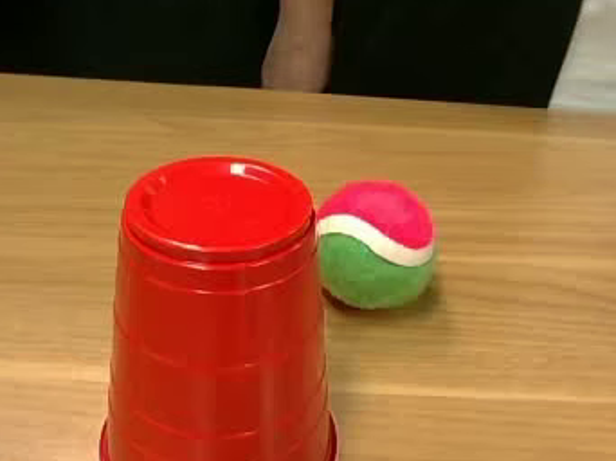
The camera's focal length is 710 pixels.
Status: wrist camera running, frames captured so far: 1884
[request] Tell me how far into the scene the point at column 191, row 325 sits, measured from the camera. Use centimeters. Roughly is fine. Number only.
[reply] 22
[request] Report the depth value at the point at column 200, row 245. Use centimeters. Roughly is fine. Number only.
[reply] 21
[request] Please compare the point at column 190, row 269 and the ball seen at column 371, row 245 and say which is nearer to the camera.
[reply] point at column 190, row 269
[request] What distance separates the point at column 600, row 235 from the camera? Use centimeters. Roughly is fine. Number only.
[reply] 45
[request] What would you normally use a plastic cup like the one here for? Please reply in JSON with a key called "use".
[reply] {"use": "holding drinks"}
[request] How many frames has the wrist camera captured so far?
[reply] 1884 frames
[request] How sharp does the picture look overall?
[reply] Slightly soft and low resolution
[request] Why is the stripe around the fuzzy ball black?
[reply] The stripe on the ball is actually white, not black.
